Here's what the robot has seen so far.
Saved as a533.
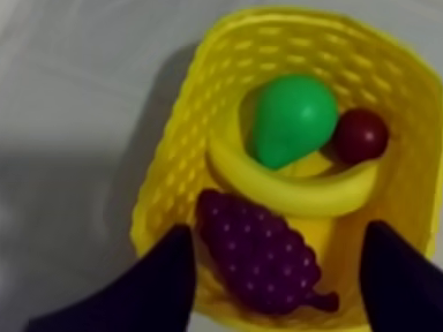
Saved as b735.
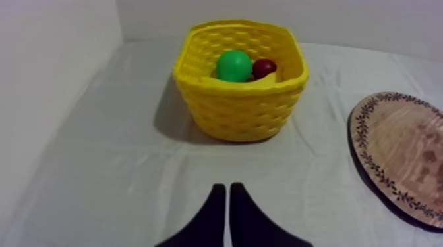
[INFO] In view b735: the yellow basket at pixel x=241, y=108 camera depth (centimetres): 32
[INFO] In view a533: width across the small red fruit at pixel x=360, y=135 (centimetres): 5
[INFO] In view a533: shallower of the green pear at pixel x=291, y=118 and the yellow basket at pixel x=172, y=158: yellow basket
